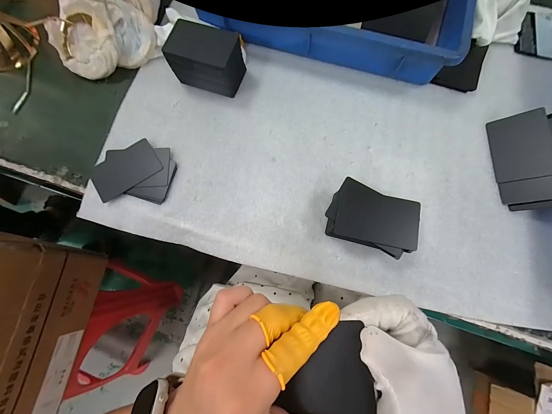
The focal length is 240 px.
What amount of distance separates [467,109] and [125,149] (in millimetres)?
460

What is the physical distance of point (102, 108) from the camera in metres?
0.334

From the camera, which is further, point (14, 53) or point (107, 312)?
point (107, 312)

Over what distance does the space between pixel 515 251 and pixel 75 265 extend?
2.487ft

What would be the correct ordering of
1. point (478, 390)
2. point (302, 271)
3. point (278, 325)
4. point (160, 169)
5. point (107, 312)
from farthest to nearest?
point (478, 390)
point (107, 312)
point (160, 169)
point (302, 271)
point (278, 325)

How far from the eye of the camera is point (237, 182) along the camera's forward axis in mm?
315

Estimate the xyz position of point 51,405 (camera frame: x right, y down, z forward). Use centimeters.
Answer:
(-46.0, 40.7, 49.8)

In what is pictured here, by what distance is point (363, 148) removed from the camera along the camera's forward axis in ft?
1.049

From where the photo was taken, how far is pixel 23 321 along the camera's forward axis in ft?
1.402

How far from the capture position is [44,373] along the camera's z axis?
0.479 meters

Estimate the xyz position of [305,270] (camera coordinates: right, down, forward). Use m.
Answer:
(0.034, 0.074, 0.281)

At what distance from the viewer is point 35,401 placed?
46.5 centimetres

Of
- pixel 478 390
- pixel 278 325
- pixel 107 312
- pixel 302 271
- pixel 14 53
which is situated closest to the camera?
pixel 278 325

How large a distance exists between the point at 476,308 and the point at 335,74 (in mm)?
342

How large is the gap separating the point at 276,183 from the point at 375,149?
13.7 centimetres

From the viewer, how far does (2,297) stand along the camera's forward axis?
38.9cm

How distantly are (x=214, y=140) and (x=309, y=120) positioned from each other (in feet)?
0.432

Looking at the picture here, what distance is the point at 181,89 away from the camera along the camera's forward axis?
34.8 centimetres

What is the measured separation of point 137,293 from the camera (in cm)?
72.1

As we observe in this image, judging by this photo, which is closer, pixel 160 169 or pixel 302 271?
pixel 302 271

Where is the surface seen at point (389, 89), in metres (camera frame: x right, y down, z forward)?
(0.160, -0.166, 0.343)

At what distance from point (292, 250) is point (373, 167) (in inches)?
5.89
